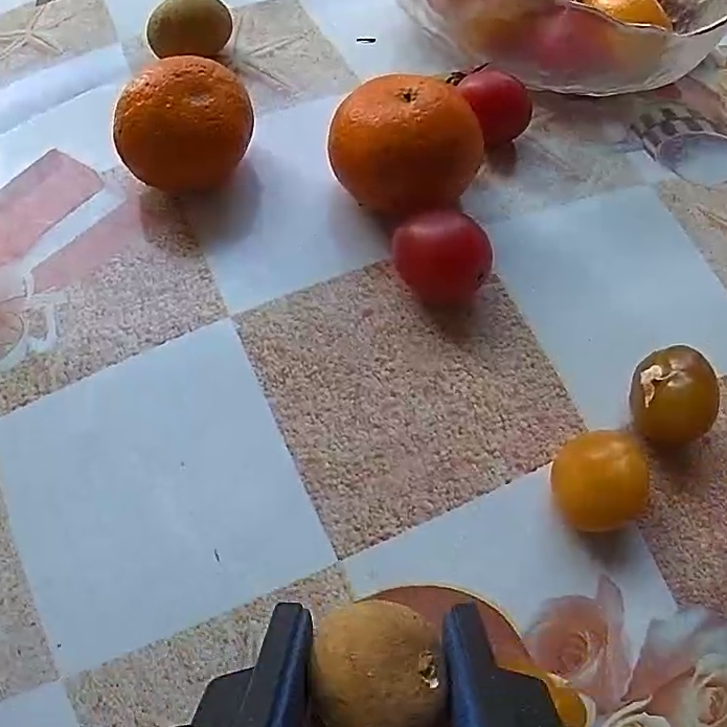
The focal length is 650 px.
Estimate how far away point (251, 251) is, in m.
0.155
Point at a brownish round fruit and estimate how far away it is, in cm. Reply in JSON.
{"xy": [676, 386], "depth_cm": 13.2}
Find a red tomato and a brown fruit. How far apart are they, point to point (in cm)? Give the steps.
Red tomato: at (444, 253), depth ≈ 13.9 cm
Brown fruit: at (373, 668), depth ≈ 10.4 cm
Offset across the image ≈ 8.2 cm
Depth offset = 13.9 − 10.4 = 3.5 cm
Distance = √(offset across the image² + depth offset²) = √(8.2² + 3.5²) = 8.9 cm
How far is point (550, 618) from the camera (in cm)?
13.3
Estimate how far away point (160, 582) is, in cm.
12.9
